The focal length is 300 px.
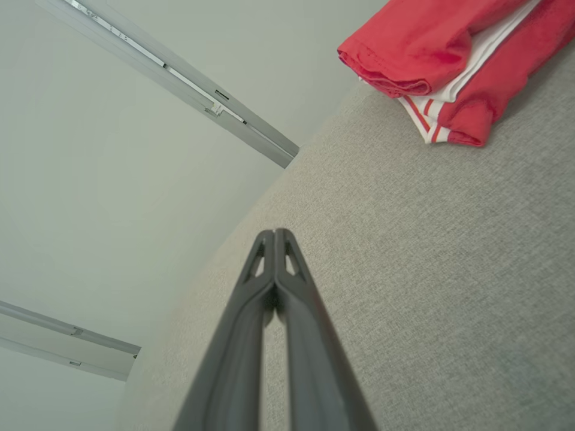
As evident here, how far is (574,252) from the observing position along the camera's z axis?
141mm

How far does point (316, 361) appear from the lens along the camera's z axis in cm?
6.2

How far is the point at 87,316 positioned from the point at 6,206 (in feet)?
1.587

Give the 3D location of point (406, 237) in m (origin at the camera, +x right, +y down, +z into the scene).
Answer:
(0.083, 0.015, 0.212)

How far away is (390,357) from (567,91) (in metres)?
0.186

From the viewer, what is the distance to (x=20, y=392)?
0.830m

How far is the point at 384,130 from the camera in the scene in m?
0.292

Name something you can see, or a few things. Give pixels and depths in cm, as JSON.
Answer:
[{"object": "garment", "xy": [456, 54], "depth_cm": 19.1}]

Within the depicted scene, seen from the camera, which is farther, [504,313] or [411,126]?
[411,126]

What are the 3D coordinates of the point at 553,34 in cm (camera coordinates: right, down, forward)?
(15.6, -10.6, 17.5)

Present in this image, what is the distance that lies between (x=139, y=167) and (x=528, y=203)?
79.1cm

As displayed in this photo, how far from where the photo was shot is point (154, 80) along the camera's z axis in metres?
0.645

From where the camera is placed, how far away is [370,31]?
0.921 ft

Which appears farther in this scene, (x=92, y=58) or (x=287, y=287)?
(x=92, y=58)

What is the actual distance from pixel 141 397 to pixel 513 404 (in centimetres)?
54.0

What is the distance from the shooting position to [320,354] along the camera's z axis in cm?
6.3

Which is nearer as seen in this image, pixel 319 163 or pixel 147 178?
pixel 319 163

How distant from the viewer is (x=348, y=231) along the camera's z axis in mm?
260
